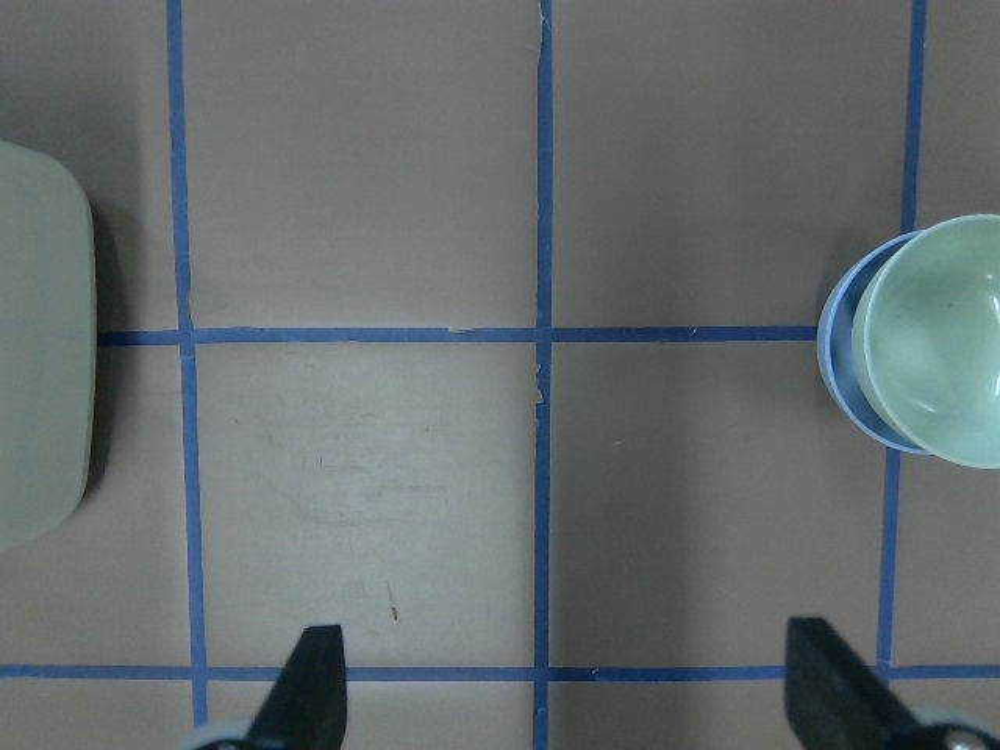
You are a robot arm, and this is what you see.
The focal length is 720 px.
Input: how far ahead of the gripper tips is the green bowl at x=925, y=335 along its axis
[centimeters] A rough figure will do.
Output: Still 33 centimeters.
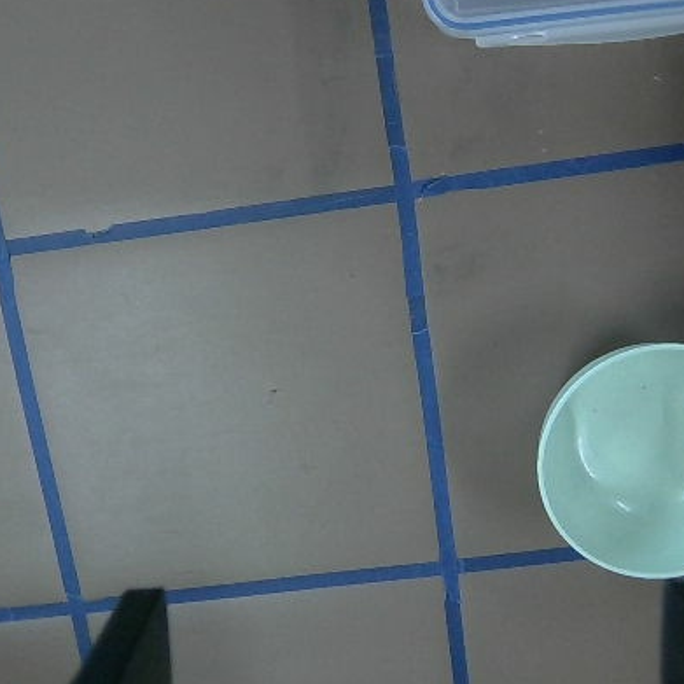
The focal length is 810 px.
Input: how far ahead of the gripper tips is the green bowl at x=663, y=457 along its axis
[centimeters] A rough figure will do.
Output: Still 33 centimeters.
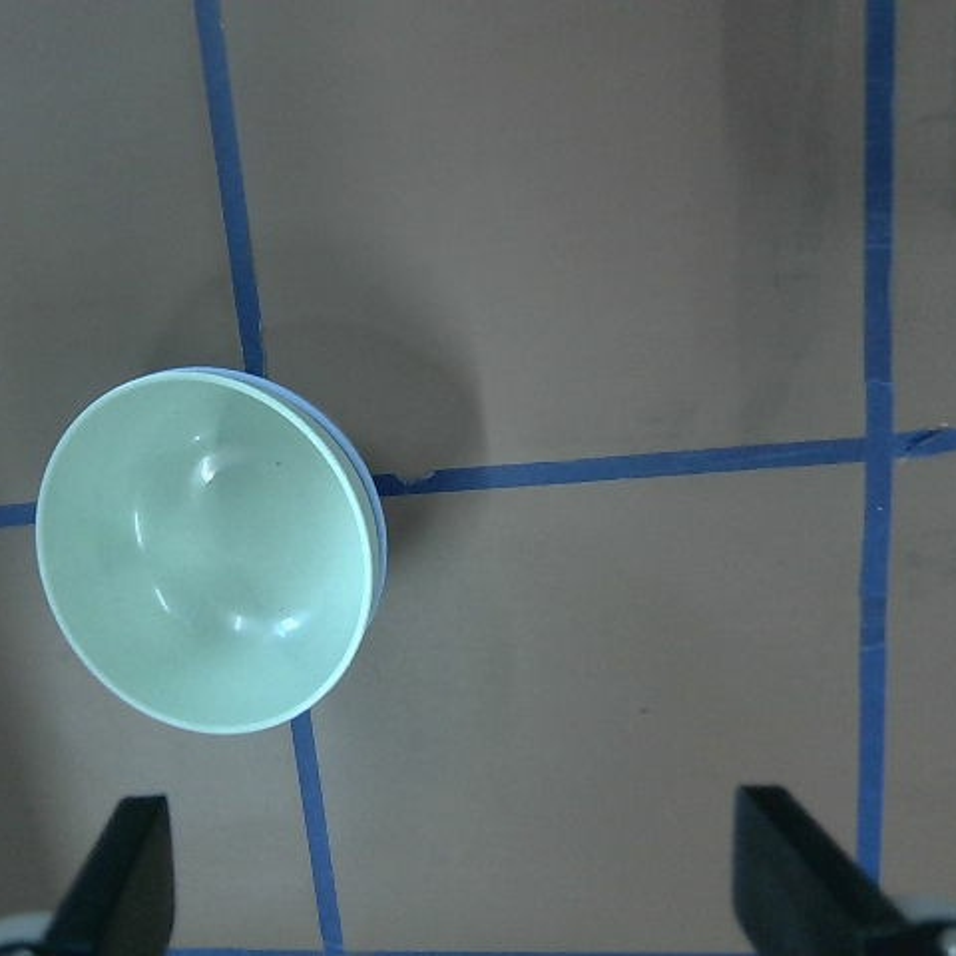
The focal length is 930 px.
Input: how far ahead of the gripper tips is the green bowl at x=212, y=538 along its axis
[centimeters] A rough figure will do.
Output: Still 24 centimeters.
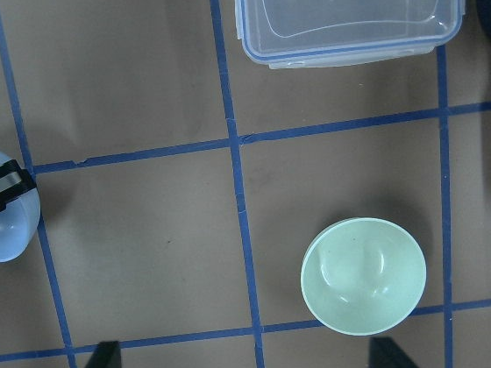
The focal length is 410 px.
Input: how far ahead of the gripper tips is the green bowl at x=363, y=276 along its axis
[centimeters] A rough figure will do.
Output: Still 33 centimeters.
